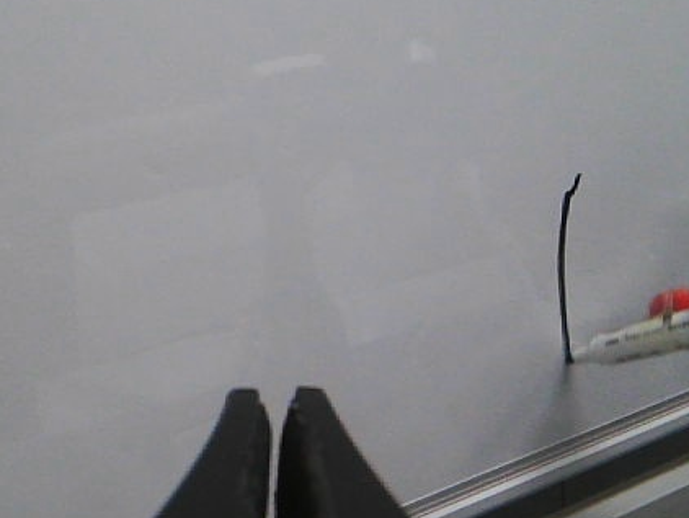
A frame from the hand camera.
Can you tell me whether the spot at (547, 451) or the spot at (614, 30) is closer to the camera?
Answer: the spot at (614, 30)
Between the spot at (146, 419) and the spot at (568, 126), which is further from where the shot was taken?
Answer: the spot at (568, 126)
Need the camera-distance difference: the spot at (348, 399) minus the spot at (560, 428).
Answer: -6.5cm
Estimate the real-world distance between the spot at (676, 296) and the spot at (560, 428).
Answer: 8.7cm
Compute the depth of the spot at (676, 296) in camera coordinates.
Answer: 36.4cm
